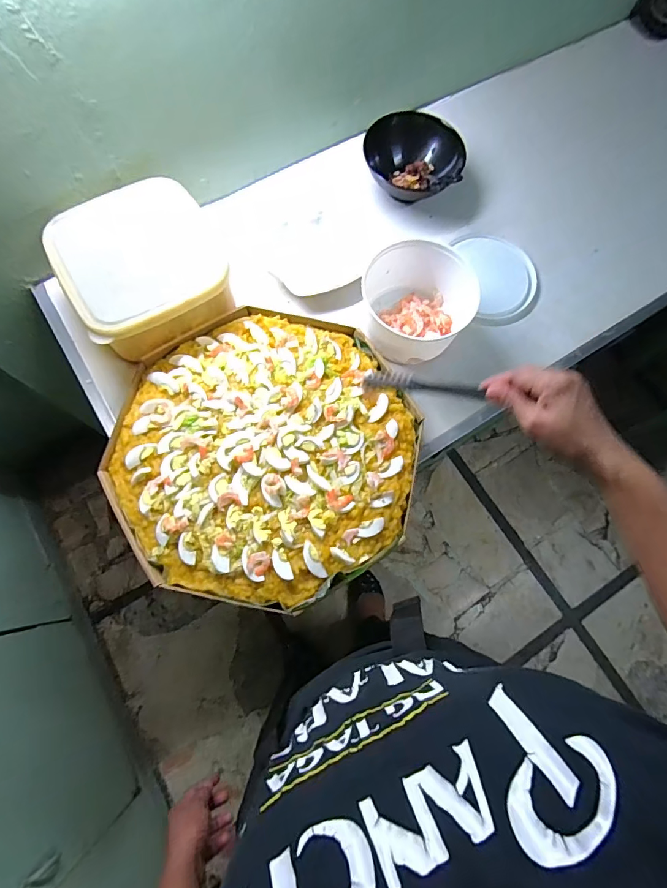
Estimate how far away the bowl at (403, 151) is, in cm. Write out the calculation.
Endpoints: (363, 155), (466, 155)
Actual span ≈ 17.2 cm
Span in pixels = 466 − 363 = 103 px
Focal length ≈ 430 px
Depth = focal length × actual span / span in pixels = 430 × 17.2 / 103 = 71.8 cm
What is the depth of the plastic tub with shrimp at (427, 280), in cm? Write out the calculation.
Endpoints: (420, 240), (420, 363)
Actual span ≈ 18.8 cm
Span in pixels = 363 − 240 = 123 px
Depth = focal length × actual span / span in pixels = 430 × 18.8 / 123 = 65.7 cm
